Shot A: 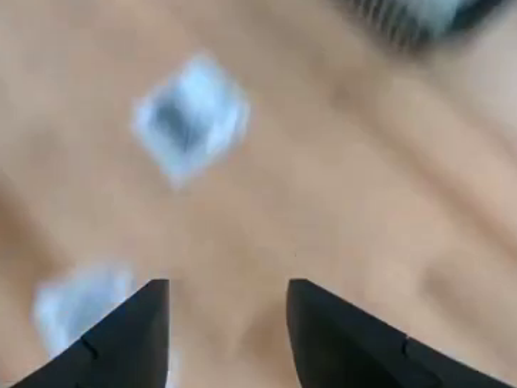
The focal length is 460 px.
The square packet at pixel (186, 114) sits 26.4cm from the camera.
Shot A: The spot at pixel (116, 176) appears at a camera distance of 25.7cm.
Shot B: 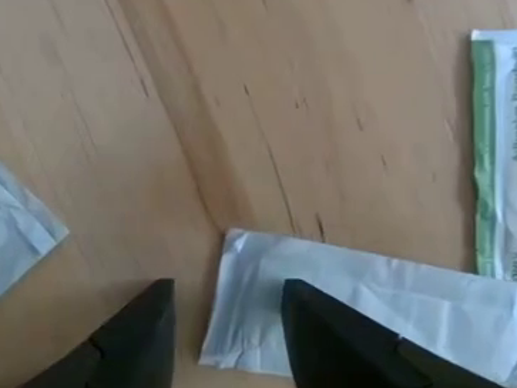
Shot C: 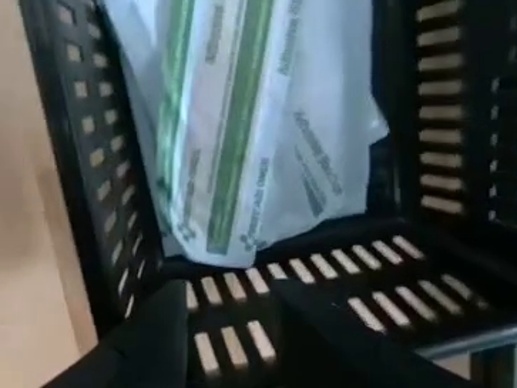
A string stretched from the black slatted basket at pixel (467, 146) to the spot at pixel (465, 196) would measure 1.4cm.
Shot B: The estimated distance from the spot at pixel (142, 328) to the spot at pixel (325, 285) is 4.7cm.
